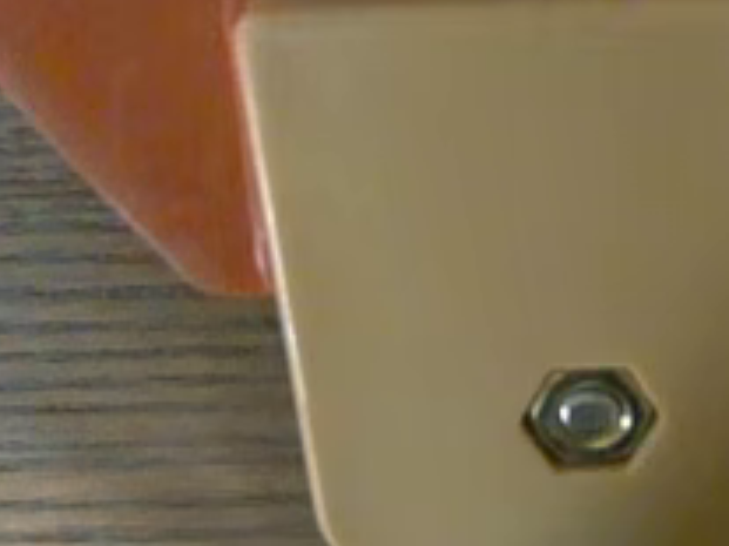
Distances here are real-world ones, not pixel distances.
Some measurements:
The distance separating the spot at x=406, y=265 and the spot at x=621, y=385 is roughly 0.6 inches.
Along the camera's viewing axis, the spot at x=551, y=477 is 2.7 inches out.
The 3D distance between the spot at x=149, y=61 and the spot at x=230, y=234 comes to 0.5 inches.
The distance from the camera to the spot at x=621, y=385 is 2.6 inches.
